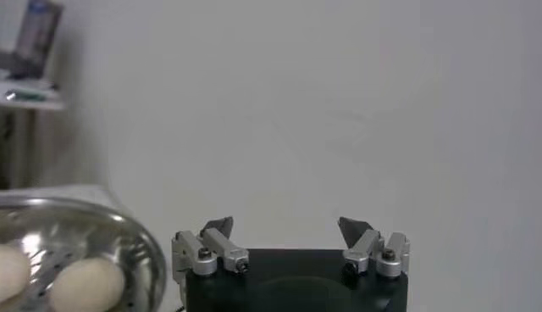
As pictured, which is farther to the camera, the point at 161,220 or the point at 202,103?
the point at 161,220

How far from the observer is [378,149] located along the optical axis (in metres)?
0.350

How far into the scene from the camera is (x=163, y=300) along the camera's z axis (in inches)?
11.89

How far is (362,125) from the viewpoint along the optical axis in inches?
14.25

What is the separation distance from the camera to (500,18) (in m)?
0.276

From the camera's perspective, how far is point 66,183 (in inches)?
41.65

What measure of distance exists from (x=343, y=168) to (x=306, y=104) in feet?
0.357

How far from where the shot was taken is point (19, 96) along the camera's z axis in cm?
71.7

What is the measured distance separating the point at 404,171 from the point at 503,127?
4.11 inches

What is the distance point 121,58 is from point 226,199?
0.567 metres

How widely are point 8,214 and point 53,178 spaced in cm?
95.8

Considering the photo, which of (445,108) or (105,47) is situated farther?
(105,47)

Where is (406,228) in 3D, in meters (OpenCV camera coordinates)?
(0.161, 0.086, 0.334)

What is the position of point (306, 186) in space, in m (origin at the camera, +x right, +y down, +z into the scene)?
(0.048, 0.043, 0.417)

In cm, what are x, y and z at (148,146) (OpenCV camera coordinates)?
(-31.9, -2.8, 70.3)

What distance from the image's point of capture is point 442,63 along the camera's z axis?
11.97 inches

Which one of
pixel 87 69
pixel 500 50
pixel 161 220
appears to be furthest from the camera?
pixel 87 69

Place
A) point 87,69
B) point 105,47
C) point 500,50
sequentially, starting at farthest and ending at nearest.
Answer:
point 87,69, point 105,47, point 500,50

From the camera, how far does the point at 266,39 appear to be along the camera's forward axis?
1.478 feet

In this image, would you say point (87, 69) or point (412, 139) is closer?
point (412, 139)

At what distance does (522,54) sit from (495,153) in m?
0.097

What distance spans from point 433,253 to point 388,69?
224 millimetres

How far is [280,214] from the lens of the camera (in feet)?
1.469
